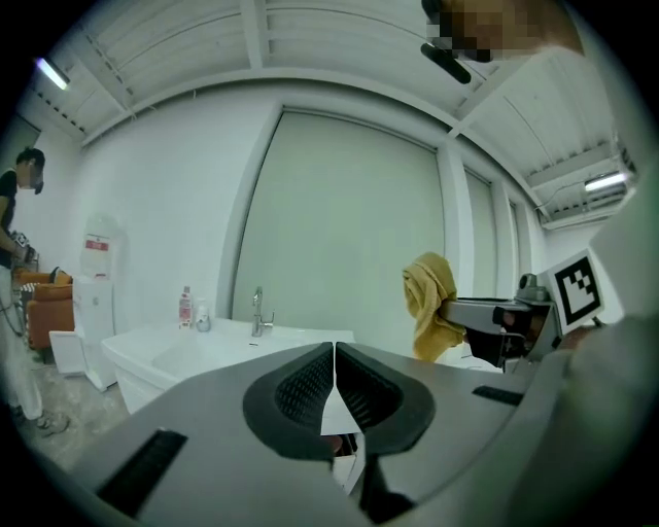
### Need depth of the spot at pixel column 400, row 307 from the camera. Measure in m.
1.041 m

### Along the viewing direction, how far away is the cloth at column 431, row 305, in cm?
17.2 cm

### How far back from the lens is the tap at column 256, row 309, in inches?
27.3 in

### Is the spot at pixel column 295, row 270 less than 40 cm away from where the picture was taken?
nope

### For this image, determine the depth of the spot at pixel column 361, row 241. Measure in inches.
40.0 in

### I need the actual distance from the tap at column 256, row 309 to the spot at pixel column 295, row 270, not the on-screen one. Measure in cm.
33.0 cm

